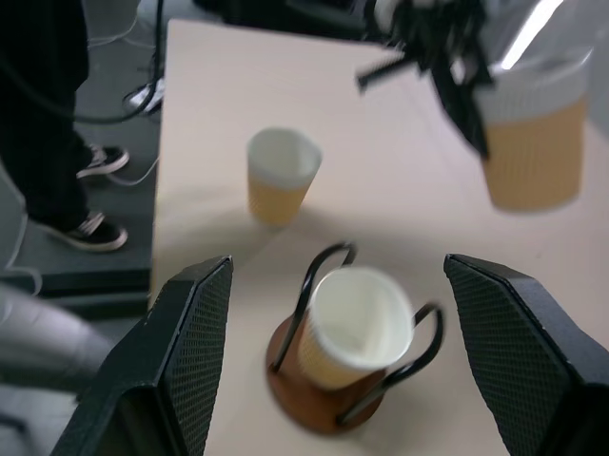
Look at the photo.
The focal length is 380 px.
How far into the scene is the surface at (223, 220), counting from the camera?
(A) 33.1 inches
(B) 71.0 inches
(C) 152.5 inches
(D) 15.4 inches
(D) 15.4 inches
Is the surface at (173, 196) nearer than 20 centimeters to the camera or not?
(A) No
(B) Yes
(A) No
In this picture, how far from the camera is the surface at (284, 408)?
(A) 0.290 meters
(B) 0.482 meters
(A) 0.290 meters
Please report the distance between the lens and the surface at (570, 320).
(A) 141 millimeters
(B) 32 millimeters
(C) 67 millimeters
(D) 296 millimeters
(C) 67 millimeters
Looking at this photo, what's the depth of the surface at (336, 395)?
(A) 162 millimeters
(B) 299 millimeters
(B) 299 millimeters
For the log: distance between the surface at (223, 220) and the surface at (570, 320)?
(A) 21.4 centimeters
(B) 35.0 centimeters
(B) 35.0 centimeters
